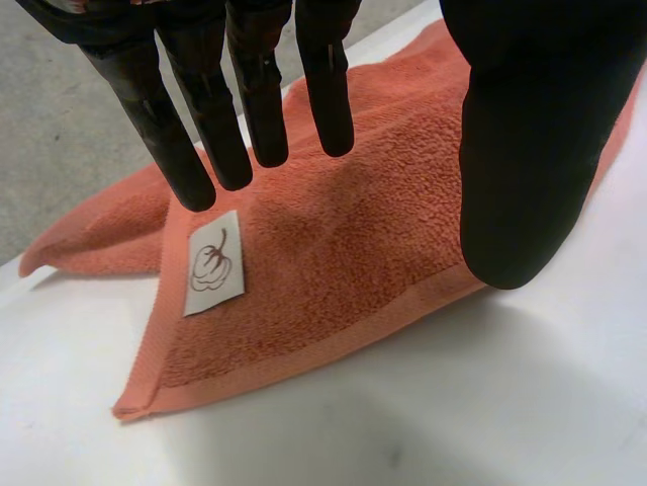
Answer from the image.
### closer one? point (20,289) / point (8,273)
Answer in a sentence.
When point (20,289) and point (8,273) are compared by distance to the camera, the closer is point (20,289).

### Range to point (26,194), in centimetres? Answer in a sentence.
The distance from the camera to point (26,194) is 52.3 cm.

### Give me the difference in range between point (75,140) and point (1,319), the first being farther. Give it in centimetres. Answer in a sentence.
The range offset of point (75,140) beyond point (1,319) is 22.7 cm.

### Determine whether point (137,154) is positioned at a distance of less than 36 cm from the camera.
no

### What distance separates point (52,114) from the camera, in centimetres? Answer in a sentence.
The distance between the lens and point (52,114) is 52.4 cm.

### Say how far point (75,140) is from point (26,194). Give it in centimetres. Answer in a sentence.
The vector from point (75,140) to point (26,194) has a length of 9.6 cm.

